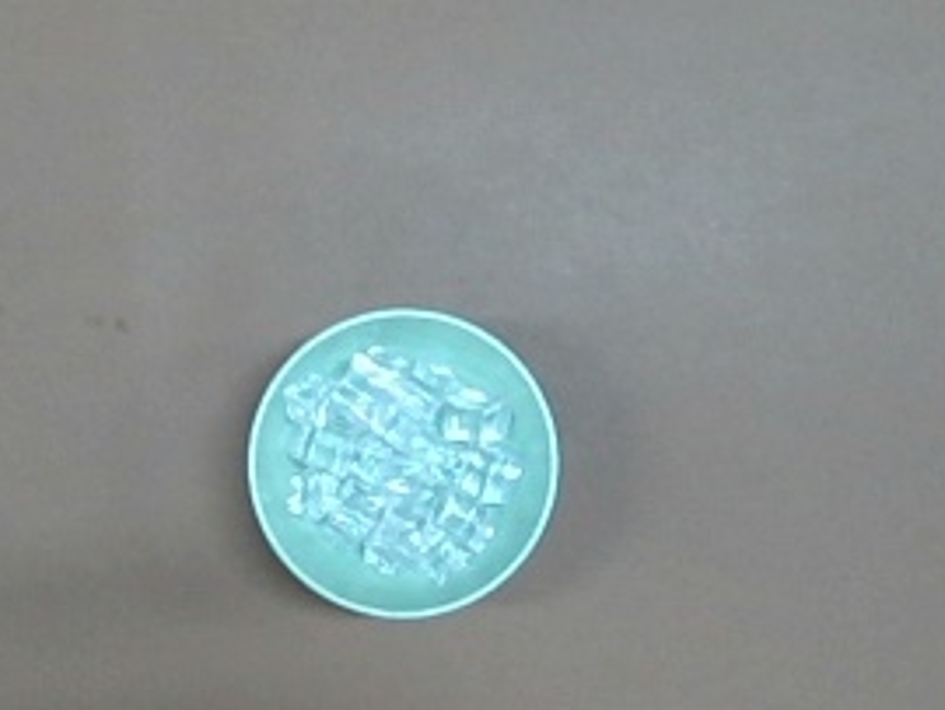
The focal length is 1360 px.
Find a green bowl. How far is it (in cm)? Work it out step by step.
Position in the image: (323, 561)
Endpoints: (250, 463), (558, 463)
Size in pixels = 558 - 250 = 308 px
Physical size ≈ 13.7 cm
Depth = focal length × physical size / size in pixels = 1360 × 13.7 / 308 = 60.5 cm
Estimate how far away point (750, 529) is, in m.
0.65
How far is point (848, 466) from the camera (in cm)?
64.3
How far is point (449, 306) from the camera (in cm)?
63.1
